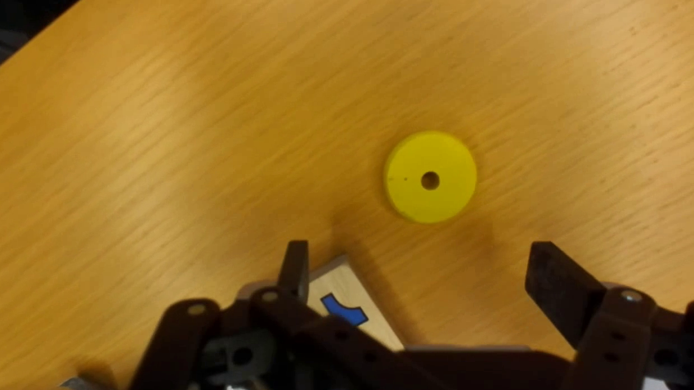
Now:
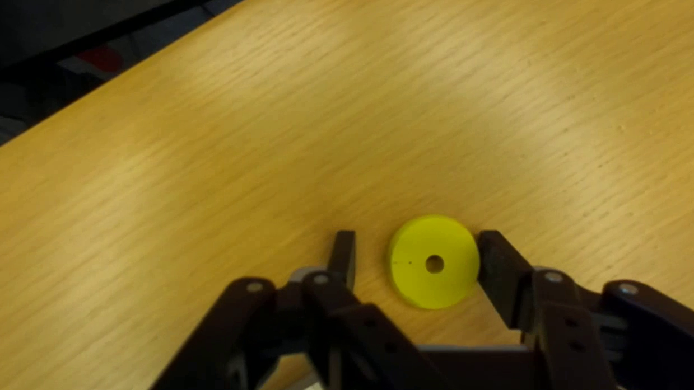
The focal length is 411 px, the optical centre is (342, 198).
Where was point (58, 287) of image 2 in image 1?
[69, 203]
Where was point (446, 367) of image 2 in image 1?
on the gripper
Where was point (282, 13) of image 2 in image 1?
out of view
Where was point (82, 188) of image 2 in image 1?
[74, 111]
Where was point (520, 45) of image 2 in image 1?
out of view
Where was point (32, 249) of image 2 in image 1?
[40, 168]
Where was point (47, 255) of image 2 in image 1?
[54, 174]
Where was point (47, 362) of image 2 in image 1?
[71, 265]
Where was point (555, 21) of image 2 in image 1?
out of view
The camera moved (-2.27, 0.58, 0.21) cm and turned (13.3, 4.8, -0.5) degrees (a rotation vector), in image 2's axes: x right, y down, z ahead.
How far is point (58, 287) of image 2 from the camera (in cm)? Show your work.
Match in image 1: (69, 203)
Lens distortion: small
With the camera's turn undone = (69, 203) rotated by (-13.3, -4.8, 0.5) degrees = (6, 301)
Shift in x = 6 − 58 = -52 px
Pixels from centre = 6 − 342 = -336 px
Depth = (focal length × move right − pixels from centre × move ahead) ÷ shift = (411 × (-2.27) − (-336) × 0.21) ÷ (-52) = (-932.97 − (-70.56)) ÷ (-52) = -862.41 ÷ (-52) = 16.6 cm
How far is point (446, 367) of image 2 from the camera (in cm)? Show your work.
Match in image 1: it moves with the camera, so can't triangulate
Estimated depth ≈ 8.9 cm
